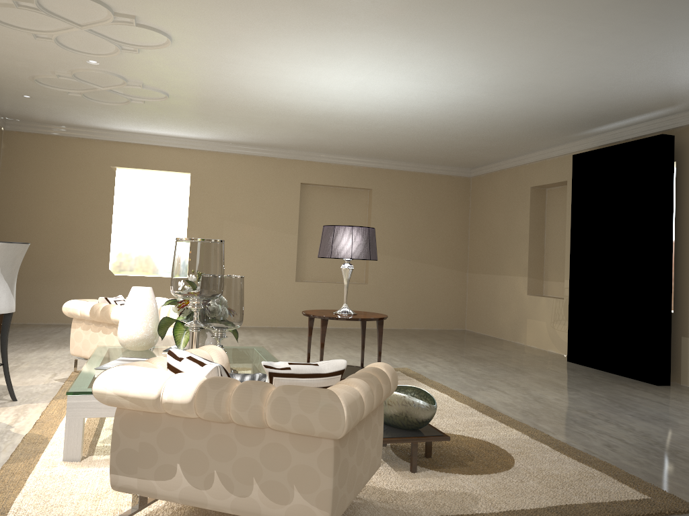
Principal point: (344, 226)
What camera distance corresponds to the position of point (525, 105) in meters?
5.26

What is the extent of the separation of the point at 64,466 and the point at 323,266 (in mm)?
5861

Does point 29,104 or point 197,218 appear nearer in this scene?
point 29,104

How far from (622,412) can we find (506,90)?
2561 mm

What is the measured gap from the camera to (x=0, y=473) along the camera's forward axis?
2361 millimetres

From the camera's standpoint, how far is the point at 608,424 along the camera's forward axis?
3634 mm

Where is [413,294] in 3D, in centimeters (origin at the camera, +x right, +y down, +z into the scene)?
(98, 97, 847)

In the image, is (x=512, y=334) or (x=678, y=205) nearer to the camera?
(x=678, y=205)

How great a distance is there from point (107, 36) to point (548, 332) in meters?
5.46

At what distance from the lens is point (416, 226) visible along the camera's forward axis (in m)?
8.52

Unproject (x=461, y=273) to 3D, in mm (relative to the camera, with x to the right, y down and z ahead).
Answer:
(1715, 688, 8704)

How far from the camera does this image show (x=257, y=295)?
25.6ft

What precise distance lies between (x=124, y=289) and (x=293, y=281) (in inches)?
83.4

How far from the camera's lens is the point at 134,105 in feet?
19.5

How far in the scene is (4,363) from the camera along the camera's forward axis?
3.50 meters

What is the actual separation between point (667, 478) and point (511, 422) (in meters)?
0.95

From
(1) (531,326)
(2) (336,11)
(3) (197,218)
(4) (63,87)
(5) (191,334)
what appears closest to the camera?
(5) (191,334)

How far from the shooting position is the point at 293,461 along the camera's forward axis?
5.59ft

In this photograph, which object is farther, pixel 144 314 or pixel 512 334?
pixel 512 334

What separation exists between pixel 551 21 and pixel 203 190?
17.1ft

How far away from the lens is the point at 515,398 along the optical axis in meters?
4.24

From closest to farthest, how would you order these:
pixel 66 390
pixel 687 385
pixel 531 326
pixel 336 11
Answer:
pixel 336 11 < pixel 66 390 < pixel 687 385 < pixel 531 326

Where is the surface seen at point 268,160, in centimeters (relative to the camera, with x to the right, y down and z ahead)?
(-102, -88, 793)
